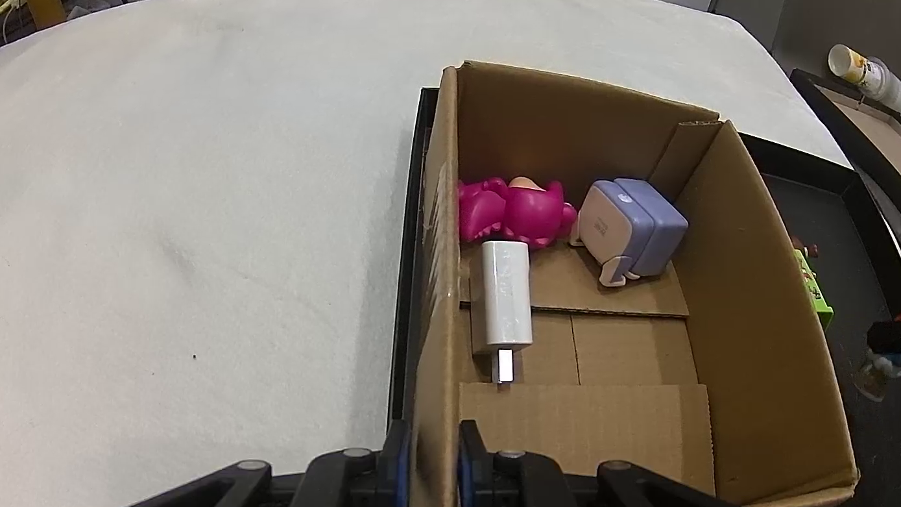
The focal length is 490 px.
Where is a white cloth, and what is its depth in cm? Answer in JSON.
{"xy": [149, 186], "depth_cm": 30.5}
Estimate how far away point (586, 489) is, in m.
0.094
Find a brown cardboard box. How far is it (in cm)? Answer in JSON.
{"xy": [697, 374], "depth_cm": 23.8}
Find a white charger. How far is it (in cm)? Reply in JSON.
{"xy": [503, 326], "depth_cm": 20.7}
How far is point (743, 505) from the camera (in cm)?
17.8
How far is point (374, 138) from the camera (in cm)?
33.3
